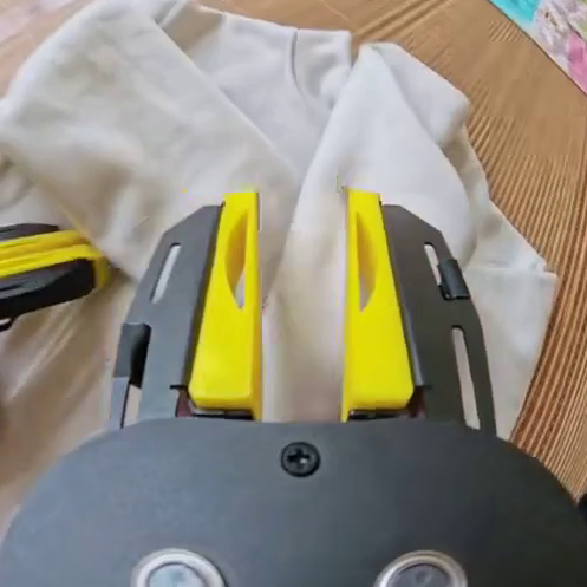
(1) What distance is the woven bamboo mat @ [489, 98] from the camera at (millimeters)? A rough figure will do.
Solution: 315 millimeters
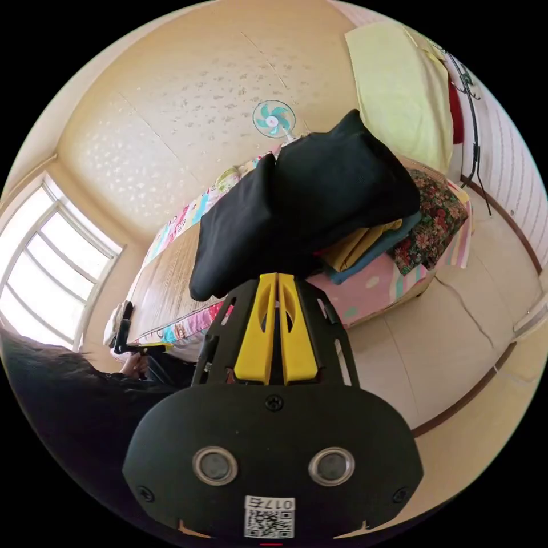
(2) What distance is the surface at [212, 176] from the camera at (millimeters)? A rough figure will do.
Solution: 1481 millimeters
